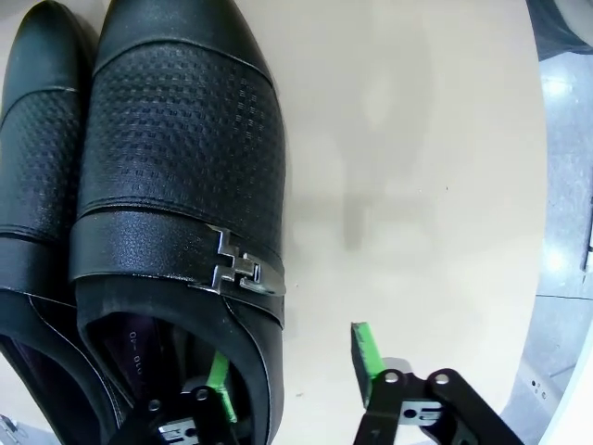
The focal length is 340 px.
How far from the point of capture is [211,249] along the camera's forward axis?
4.28 inches

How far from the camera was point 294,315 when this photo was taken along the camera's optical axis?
0.202m

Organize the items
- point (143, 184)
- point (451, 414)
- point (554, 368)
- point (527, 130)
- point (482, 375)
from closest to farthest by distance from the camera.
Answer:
point (451, 414) → point (143, 184) → point (527, 130) → point (482, 375) → point (554, 368)

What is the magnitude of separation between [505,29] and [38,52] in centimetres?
26.7

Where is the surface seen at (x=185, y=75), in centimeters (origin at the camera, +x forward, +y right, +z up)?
(11.9, -4.4, 6.1)

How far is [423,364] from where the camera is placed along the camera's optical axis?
21.4 cm

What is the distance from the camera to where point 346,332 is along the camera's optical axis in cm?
20.6

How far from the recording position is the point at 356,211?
185 millimetres

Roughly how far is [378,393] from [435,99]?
0.499ft

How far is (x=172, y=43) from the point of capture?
0.119m

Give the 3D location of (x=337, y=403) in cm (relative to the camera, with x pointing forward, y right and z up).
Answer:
(22.4, 3.0, -12.7)

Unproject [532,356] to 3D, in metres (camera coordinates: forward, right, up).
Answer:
(1.250, 1.126, -0.603)

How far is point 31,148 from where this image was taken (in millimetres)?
117

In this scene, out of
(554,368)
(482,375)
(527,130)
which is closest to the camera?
(527,130)

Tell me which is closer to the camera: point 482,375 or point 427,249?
point 427,249

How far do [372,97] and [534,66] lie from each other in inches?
4.51

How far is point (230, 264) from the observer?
0.366ft

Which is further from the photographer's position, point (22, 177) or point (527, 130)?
point (527, 130)

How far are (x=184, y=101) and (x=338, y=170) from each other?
0.297 ft

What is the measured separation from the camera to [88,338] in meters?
0.103

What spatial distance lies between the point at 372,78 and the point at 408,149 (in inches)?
1.71

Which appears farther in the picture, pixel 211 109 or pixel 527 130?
pixel 527 130

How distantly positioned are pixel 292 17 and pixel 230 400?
17.9 centimetres
